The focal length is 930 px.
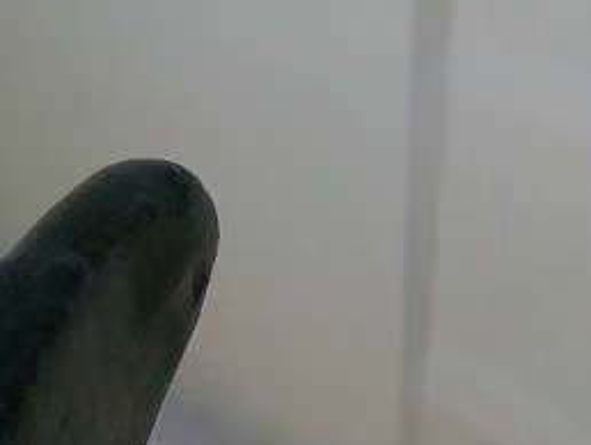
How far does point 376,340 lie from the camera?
0.580 m

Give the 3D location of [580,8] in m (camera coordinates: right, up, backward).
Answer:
(0.111, 0.084, -0.348)

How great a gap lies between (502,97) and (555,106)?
0.026m

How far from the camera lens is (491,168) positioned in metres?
0.430

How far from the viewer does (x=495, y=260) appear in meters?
0.464

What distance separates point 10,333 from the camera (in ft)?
0.228

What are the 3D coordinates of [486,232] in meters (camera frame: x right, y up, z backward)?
(0.096, -0.005, -0.457)

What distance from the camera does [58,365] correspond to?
0.229 ft

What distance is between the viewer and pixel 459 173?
17.57 inches

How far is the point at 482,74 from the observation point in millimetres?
401

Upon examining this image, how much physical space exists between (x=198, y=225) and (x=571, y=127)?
311 millimetres

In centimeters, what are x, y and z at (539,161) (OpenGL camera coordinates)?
(11.0, 2.7, -40.7)

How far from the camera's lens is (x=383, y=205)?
1.637ft

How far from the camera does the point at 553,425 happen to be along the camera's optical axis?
510 mm
